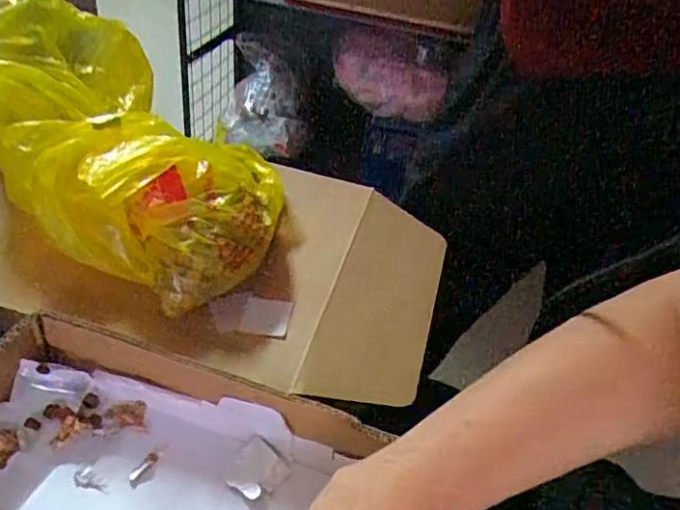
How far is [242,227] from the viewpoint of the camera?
0.46 m

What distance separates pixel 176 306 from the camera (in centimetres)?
43.7

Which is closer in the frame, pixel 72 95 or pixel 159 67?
pixel 72 95

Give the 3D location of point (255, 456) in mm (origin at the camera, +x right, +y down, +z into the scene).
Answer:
(-57, 135, 404)

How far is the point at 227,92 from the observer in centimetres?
189.1

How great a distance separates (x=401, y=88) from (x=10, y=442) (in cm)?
165.0

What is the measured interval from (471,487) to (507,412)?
0.04 meters

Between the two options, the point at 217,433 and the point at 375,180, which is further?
the point at 375,180

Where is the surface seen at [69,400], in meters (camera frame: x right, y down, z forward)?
(-0.193, 0.104, 0.424)

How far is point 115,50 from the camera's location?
0.58m

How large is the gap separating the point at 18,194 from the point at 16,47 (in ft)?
0.50

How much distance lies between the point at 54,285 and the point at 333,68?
1441mm

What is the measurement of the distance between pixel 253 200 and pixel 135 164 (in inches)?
3.96

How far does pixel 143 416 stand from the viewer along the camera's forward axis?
16.38 inches

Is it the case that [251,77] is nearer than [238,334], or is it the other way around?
[238,334]

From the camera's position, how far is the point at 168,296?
436 millimetres

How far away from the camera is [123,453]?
0.40m

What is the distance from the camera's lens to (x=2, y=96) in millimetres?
468

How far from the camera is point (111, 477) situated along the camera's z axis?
38.6 centimetres

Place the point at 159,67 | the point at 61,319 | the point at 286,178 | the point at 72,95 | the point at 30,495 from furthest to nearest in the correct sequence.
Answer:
1. the point at 159,67
2. the point at 286,178
3. the point at 72,95
4. the point at 61,319
5. the point at 30,495

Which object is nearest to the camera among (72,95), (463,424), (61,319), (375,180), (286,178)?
(463,424)

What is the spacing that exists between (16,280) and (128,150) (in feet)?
0.42

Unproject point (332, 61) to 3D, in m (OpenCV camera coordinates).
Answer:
(-0.023, -0.556, 1.712)
